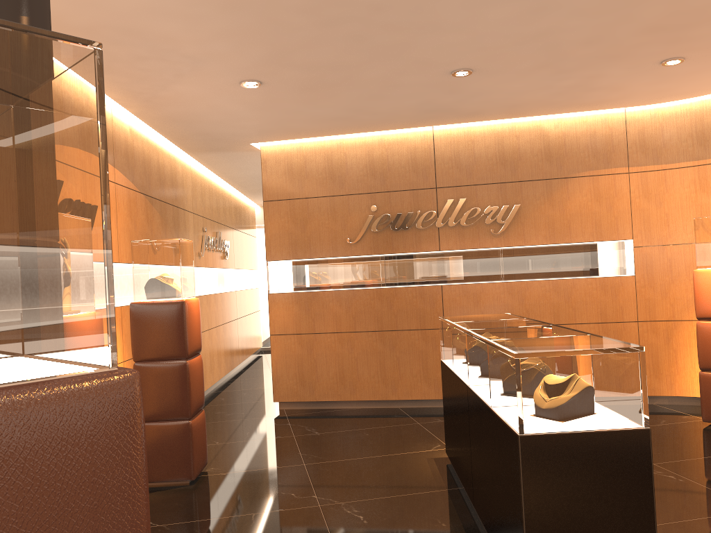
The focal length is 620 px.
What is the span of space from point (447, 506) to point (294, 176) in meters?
4.56

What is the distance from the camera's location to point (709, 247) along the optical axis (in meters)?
5.84

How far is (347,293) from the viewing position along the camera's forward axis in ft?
24.5

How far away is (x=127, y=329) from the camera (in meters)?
5.84

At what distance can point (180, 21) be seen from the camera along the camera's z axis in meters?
3.95

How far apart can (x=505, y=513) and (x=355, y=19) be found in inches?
123

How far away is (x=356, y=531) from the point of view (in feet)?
12.8

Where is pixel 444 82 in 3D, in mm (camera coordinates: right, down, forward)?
(802, -1657, 5534)

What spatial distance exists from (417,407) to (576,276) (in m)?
2.39

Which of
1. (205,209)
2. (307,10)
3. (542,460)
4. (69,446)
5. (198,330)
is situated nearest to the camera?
(69,446)

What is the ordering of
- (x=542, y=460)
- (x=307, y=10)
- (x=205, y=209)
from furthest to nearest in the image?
1. (x=205, y=209)
2. (x=307, y=10)
3. (x=542, y=460)

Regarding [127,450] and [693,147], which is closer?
[127,450]

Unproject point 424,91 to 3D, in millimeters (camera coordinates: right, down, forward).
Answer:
(651, -1645, 5802)

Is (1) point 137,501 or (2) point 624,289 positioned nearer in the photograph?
(1) point 137,501

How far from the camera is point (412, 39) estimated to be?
4.47 metres

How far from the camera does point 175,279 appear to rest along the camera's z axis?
5.01 meters

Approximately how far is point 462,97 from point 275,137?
2361 mm

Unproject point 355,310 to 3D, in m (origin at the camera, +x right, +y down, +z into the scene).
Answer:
(0.00, 0.53, 7.45)

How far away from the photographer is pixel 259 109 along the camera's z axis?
6.09 meters

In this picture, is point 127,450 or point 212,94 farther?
point 212,94

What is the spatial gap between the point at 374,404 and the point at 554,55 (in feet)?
14.5

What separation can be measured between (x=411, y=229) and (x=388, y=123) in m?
1.26

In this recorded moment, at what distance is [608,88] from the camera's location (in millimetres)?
6017
